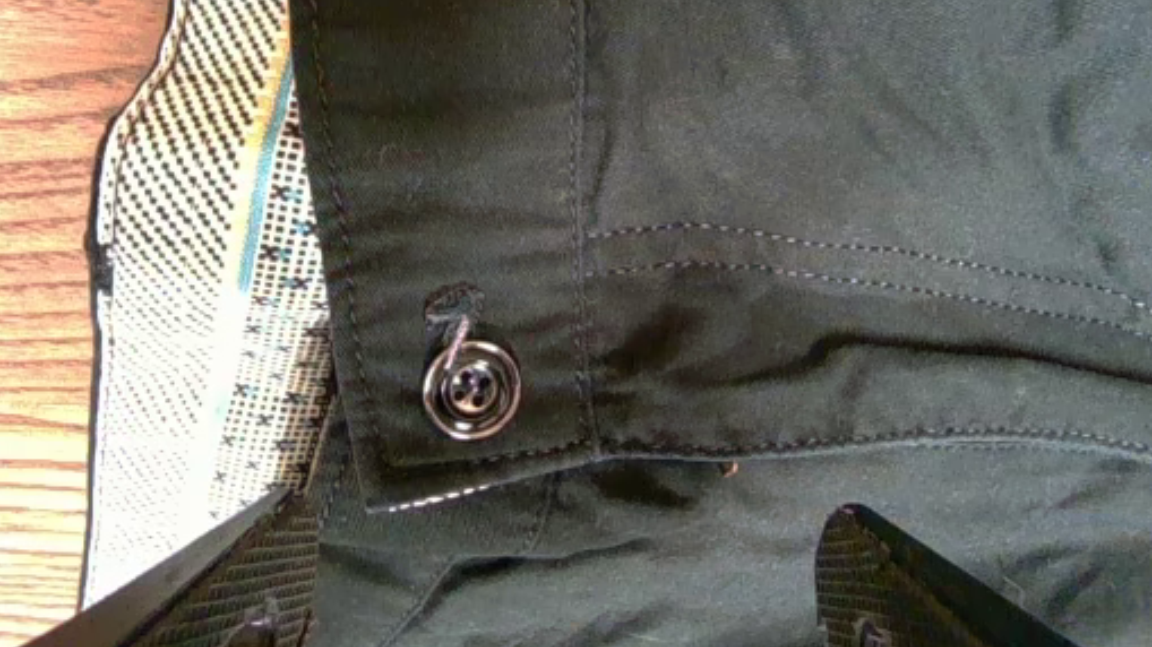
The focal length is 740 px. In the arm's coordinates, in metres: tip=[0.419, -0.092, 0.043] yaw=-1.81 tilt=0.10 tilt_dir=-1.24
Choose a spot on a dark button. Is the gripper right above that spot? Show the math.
Dark button: at (467, 394)
Going straight down, the gripper lands at: (546, 352)
Offset right in the image ≈ -0.015 m
Offset up in the image ≈ -0.007 m
Image right, in the arm's axes = (cos(yaw), sin(yaw)) = (cos(-1.81), sin(-1.81)) = (-0.237, -0.972)
Image up, in the arm's axes = (-sin(yaw), cos(yaw)) = (0.972, -0.237)
Move = offset right × image right + offset up × image up = -0.015 × (-0.237, -0.972) + (-0.007) × (0.972, -0.237) = (-0.003, 0.016) m
New position = tip + move = (0.419, -0.092) + (-0.003, 0.016) = (0.416, -0.076) m
Distance to move = √((-0.003)² + 0.016²) = 0.016 m
Lined up (within 0.02 m)? 0.016 < 0.02, so yes
